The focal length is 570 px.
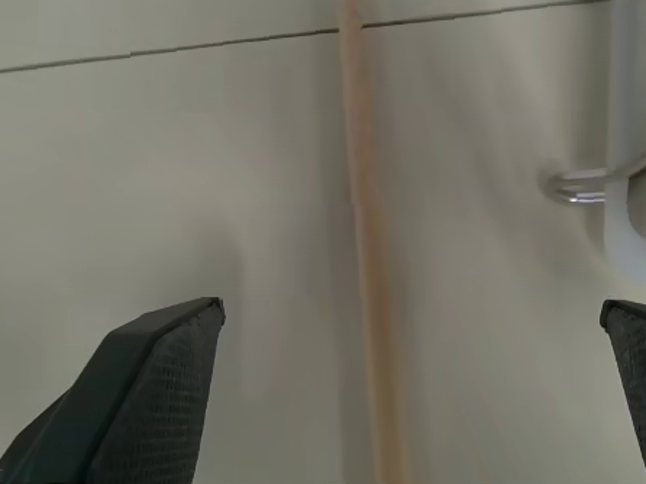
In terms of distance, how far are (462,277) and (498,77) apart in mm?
57

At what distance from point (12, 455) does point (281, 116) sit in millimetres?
101

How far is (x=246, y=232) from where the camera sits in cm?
13.5

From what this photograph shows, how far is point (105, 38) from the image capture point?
0.489 feet

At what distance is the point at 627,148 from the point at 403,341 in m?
0.07

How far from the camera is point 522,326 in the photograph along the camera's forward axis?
5.25 inches

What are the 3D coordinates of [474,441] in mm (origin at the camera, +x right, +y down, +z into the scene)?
(34, 45, 124)

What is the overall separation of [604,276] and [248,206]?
8.9 cm

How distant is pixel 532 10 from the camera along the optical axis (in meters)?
0.16

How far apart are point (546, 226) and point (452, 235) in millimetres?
25

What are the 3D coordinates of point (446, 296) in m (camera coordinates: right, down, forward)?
(0.030, 0.013, 0.134)

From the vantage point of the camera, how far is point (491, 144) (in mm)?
146

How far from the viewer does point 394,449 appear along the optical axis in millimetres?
123

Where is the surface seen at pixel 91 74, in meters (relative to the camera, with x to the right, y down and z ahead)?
(-0.056, -0.041, 0.146)

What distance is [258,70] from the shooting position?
0.484 feet

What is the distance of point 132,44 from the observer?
0.15 meters

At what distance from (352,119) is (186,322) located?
7.7 centimetres

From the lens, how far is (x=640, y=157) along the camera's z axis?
0.12 metres
